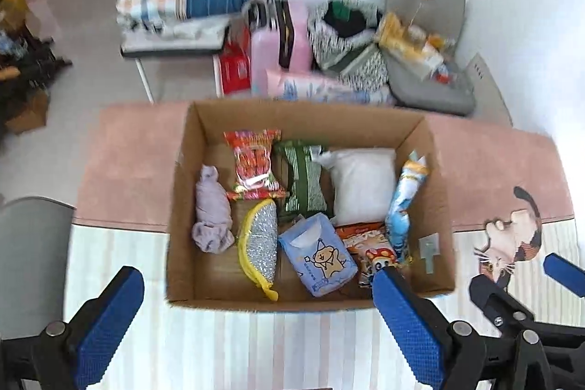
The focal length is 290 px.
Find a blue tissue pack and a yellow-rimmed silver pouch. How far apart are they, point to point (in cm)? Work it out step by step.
Blue tissue pack: at (317, 255), depth ≈ 31.7 cm
Yellow-rimmed silver pouch: at (260, 246), depth ≈ 31.9 cm
Difference in the image plane ≈ 6.8 cm
Depth difference = 31.9 − 31.7 = 0.2 cm
Total distance = √(difference in the image plane² + depth difference²) = √(6.8² + 0.2²) = 6.8 cm
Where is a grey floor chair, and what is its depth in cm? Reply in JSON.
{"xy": [426, 10], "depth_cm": 77.0}
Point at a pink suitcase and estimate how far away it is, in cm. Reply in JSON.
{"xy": [278, 47], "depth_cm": 83.8}
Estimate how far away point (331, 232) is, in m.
0.322
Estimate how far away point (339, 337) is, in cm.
31.1
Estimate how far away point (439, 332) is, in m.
0.064
